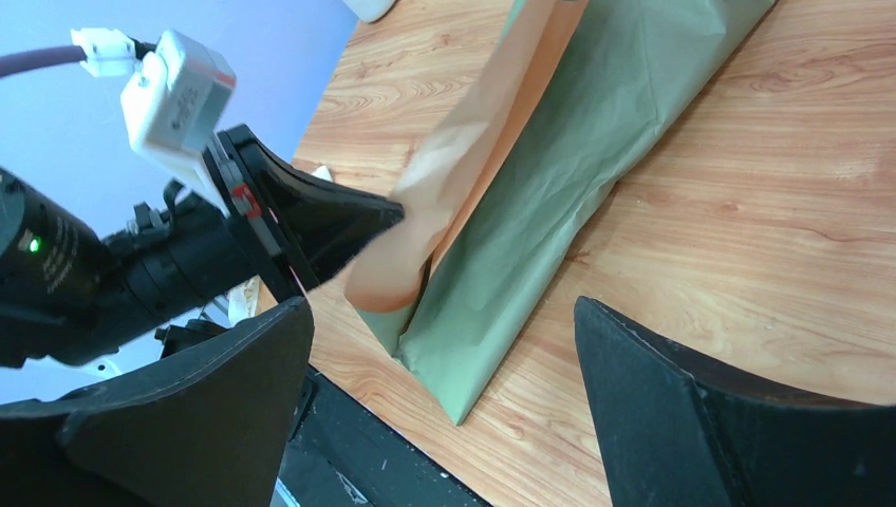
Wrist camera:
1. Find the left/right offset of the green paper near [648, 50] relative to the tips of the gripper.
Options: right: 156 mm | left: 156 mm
right: 156 mm
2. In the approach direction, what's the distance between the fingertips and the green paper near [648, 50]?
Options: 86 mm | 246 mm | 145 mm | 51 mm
246 mm
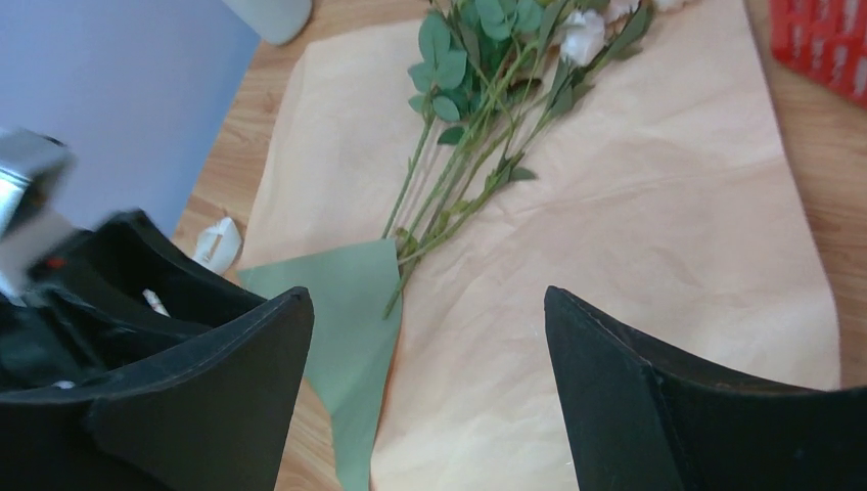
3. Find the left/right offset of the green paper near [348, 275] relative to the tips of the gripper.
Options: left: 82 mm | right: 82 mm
left: 82 mm
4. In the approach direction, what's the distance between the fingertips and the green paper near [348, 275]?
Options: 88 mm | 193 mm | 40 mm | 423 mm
193 mm
